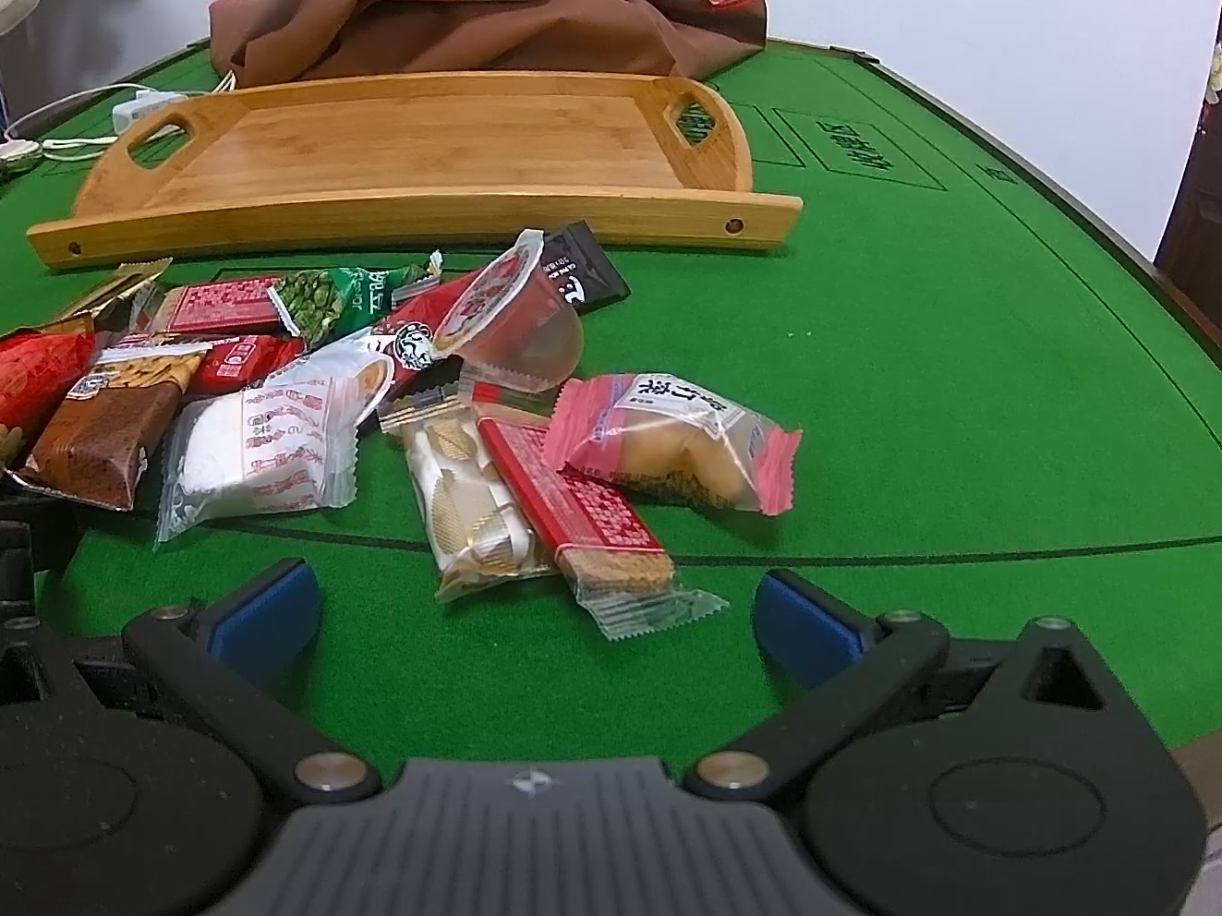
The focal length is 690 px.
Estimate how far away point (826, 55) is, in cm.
80.8
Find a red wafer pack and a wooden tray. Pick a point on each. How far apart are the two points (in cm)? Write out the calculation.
Red wafer pack: at (623, 575), depth ≈ 14.8 cm
Wooden tray: at (402, 158), depth ≈ 36.8 cm
Offset across the image ≈ 20.1 cm
Depth offset = 36.8 - 14.8 = 22.0 cm
Total distance = √(offset across the image² + depth offset²) = √(20.1² + 22.0²) = 29.8 cm
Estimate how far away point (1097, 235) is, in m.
0.372
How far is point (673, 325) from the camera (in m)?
0.253
